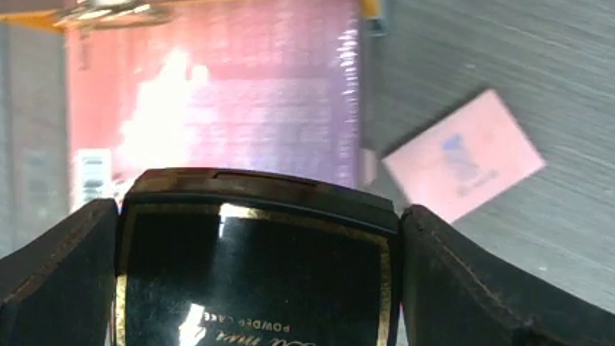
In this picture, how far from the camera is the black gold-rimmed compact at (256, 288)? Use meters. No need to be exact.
0.14 meters.
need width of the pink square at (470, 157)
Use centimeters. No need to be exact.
5 centimeters.
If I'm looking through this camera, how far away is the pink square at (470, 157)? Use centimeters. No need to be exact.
35 centimeters.
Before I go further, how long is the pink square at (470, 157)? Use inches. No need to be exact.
3 inches.
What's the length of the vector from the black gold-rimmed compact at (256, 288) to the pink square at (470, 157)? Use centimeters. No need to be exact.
25 centimeters.
